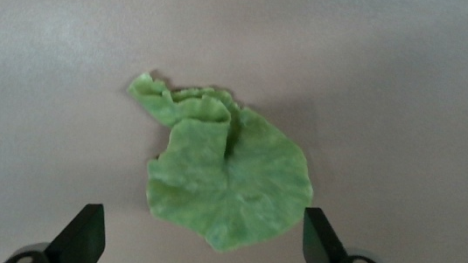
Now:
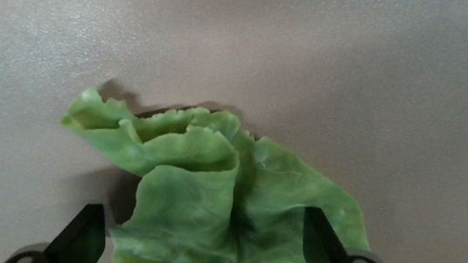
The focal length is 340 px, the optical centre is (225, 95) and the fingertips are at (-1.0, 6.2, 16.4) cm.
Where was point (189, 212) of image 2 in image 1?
[200, 149]
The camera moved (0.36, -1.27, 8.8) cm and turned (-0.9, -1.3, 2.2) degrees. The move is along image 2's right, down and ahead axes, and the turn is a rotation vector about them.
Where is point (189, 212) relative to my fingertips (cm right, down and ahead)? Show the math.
Match in image 1: (200, 149)
Lens distortion: small
Without the rotation = (200, 149) rotated by (0.9, 1.3, -2.2) degrees = (210, 144)
Parallax in y = 144 - 212 = -68 px
Pixels from centre = 144 - 95 = 49 px
Depth = (focal length * move down - pixels from centre * move ahead) / parallax = (340 * (-1.27) - 49 * 8.8) / (-68) = (-431.8 - 431.2) / (-68) = -863 / (-68) = 12.7 cm
Right of the camera = (x - centre x) * depth / focal length = (189 - 225) * 12.7 / 340 = -1.3 cm
Down from the camera = (y - centre y) * depth / focal length = (212 - 95) * 12.7 / 340 = 4.4 cm
From the fingertips = (right, down, depth) - fingertips = (-1.3, 4.4, 12.7) - (-1.0, 6.2, 16.4) = (-0.3, -1.8, -3.7) cm
Would the fingertips close on that exact spot? no
